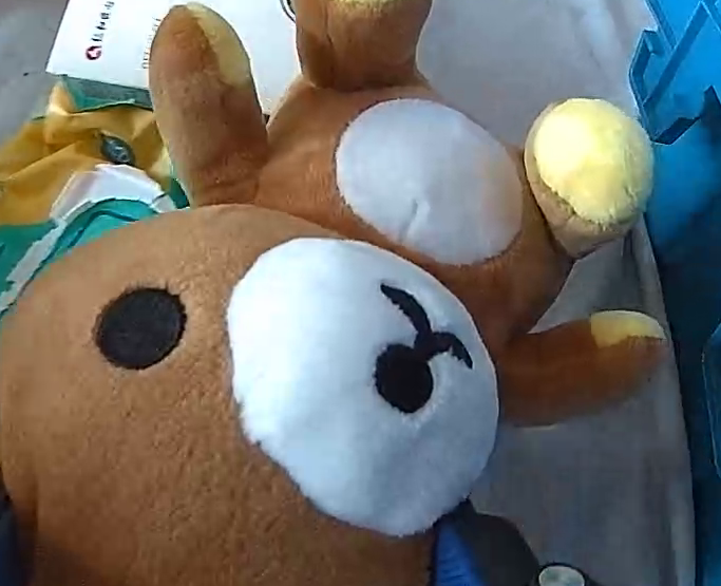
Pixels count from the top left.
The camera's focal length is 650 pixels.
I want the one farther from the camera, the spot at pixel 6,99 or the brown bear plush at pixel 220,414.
The spot at pixel 6,99.
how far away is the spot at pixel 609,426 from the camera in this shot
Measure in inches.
9.2 in.
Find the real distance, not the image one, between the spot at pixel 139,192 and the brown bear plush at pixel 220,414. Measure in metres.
0.142 m.
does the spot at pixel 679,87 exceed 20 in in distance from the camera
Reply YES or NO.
NO.
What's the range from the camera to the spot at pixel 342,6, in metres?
0.131 m.
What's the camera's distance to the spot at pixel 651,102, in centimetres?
21.7 cm.
